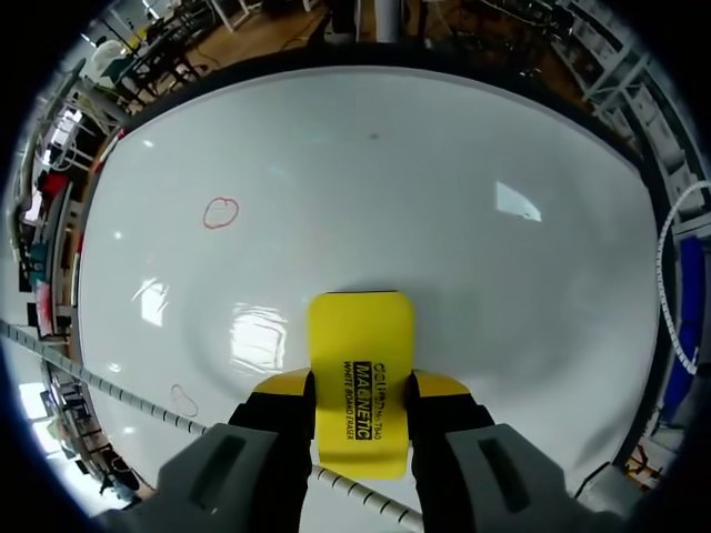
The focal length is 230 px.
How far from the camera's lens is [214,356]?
5.33 inches

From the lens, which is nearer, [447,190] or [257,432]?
[257,432]

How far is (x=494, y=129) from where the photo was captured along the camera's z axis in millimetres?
134

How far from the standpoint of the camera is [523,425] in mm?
111

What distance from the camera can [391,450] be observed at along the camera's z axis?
8.6 cm

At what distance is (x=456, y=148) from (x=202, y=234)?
0.632 feet

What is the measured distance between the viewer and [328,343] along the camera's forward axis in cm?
9.4

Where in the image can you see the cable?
(128, 398)

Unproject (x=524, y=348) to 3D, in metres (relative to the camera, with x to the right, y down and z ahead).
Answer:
(0.106, 0.049, 0.119)

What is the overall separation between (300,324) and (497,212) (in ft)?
0.46

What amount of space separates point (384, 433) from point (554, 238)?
16.4 centimetres

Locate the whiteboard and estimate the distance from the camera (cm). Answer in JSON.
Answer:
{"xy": [444, 167], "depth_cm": 13.4}

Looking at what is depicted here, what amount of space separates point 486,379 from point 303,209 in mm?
156

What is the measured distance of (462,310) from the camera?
0.12 metres

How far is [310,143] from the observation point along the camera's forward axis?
0.472 ft

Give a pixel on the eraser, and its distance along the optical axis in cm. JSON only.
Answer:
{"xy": [361, 378], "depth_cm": 9.2}

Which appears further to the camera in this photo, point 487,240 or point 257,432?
point 487,240

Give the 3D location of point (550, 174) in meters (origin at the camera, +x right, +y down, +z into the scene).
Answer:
(0.149, -0.076, 0.127)

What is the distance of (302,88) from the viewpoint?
5.97 inches
